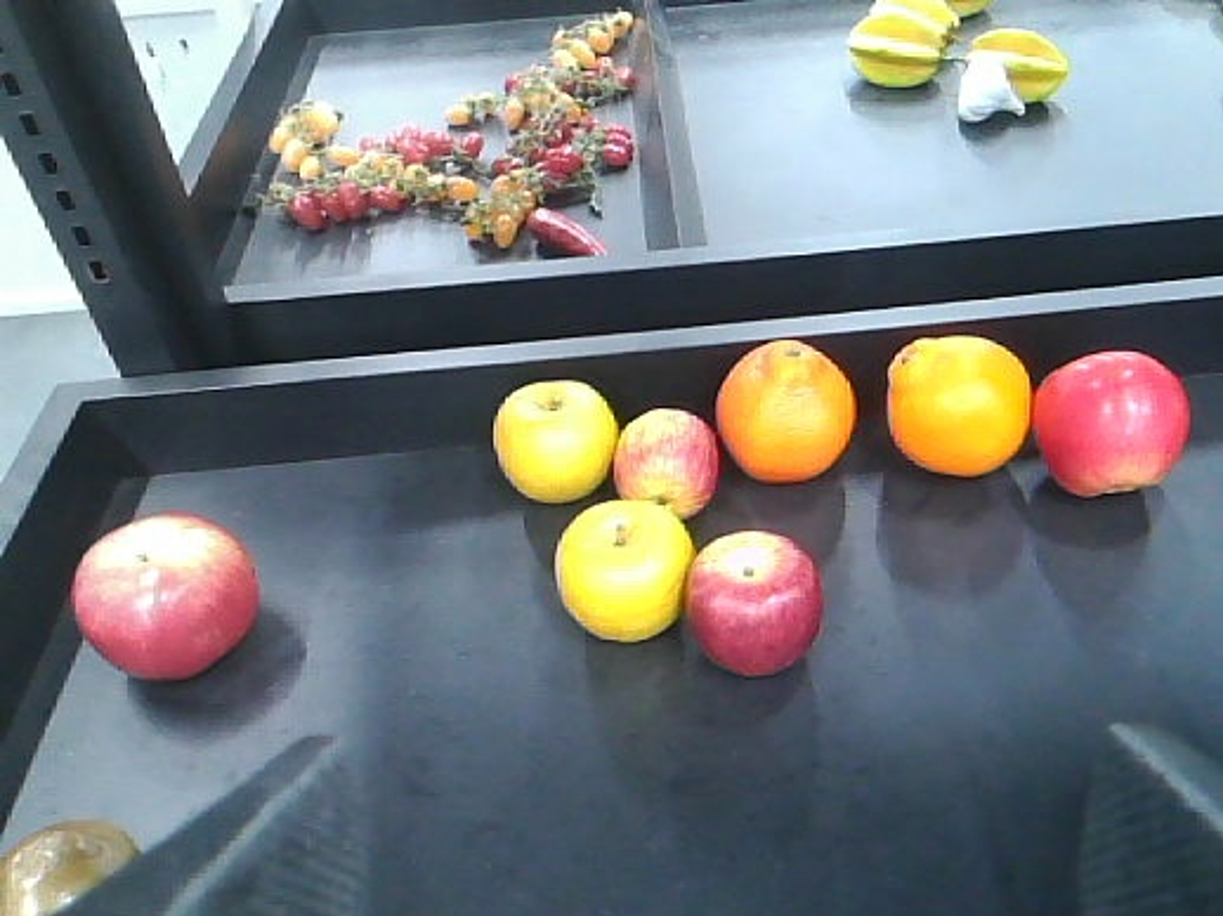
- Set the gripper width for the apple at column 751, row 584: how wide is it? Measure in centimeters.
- 7.3 centimeters
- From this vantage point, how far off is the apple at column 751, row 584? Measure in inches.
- 24.7 inches
